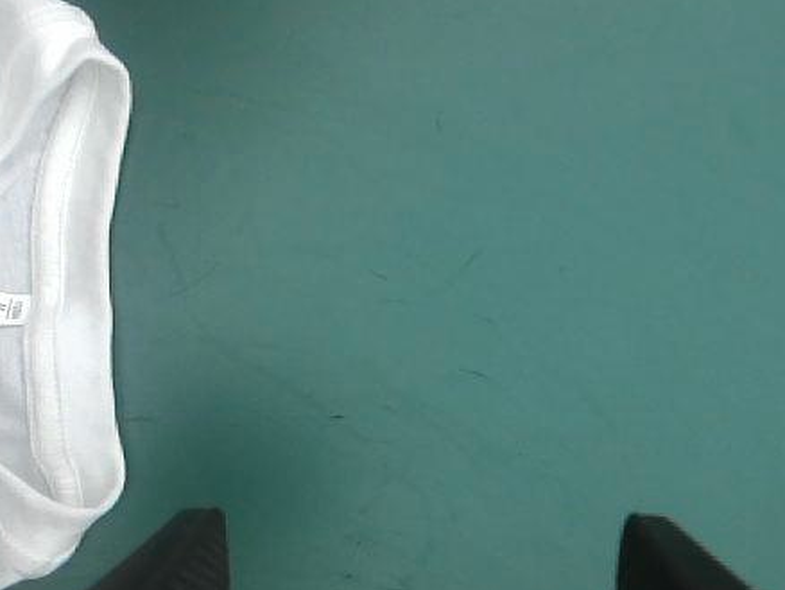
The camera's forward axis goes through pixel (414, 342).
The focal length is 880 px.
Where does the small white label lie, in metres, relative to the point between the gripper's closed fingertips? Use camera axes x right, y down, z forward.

(-0.138, -0.043, 0.176)

